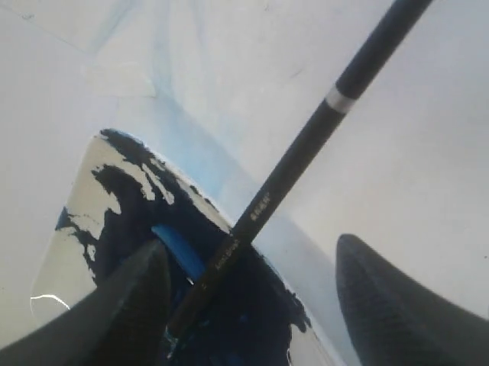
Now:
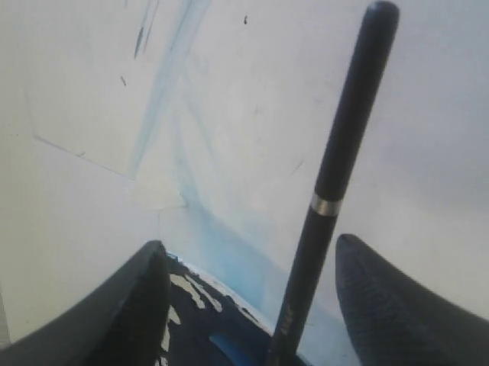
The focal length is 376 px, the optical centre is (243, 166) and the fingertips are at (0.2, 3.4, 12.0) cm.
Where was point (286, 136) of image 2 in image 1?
[292, 41]
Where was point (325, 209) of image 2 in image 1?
[338, 104]
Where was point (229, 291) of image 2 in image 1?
[194, 182]
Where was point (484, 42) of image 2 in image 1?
out of view
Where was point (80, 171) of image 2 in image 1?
[23, 37]
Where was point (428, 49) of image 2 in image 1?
out of view
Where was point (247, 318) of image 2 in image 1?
[202, 212]
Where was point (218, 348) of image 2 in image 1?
[161, 239]
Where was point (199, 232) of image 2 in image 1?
[164, 126]
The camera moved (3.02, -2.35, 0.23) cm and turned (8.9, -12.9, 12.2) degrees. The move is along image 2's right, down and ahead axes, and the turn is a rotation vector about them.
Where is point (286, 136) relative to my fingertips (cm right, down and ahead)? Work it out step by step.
Match in image 1: (292, 41)
Lens distortion: small
Without the rotation = (292, 41) rotated by (-8.9, 12.9, -12.2) degrees = (355, 82)
Parallax in x = 355 - 286 = 69 px
Pixels from centre = 355 - 243 = 112 px
Depth = (focal length · move right - pixels from centre · move ahead) / parallax = (376 · 3.02 - 112 · 0.23) / 69 = (1135.52 - 25.76) / 69 = 1109.76 / 69 = 16.1 cm
Right of the camera = (x - centre x) · depth / focal length = (286 - 243) · 16.1 / 376 = 1.8 cm
Down from the camera = (y - centre y) · depth / focal length = (136 - 166) · 16.1 / 376 = -1.3 cm
Offset = (right, down, depth) - fingertips = (1.8, -1.3, 16.1) - (0.2, 3.4, 12.0) = (1.6, -4.7, 4.1) cm
Between the fingers? no
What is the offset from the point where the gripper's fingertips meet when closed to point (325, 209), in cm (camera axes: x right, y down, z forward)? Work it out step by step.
Match in image 1: (338, 104)
Lens distortion: small
Without the rotation = (338, 104) rotated by (-8.9, 12.9, -12.2) degrees = (421, 131)
Parallax in x = 421 - 325 = 96 px
Pixels from centre = 421 - 243 = 178 px
Depth = (focal length · move right - pixels from centre · move ahead) / parallax = (376 · 3.02 - 178 · 0.23) / 96 = (1135.52 - 40.94) / 96 = 1094.58 / 96 = 11.4 cm
Right of the camera = (x - centre x) · depth / focal length = (325 - 243) · 11.4 / 376 = 2.5 cm
Down from the camera = (y - centre y) · depth / focal length = (209 - 166) · 11.4 / 376 = 1.3 cm
Offset = (right, down, depth) - fingertips = (2.5, 1.3, 11.4) - (0.2, 3.4, 12.0) = (2.3, -2.1, -0.6) cm
Between the fingers? no
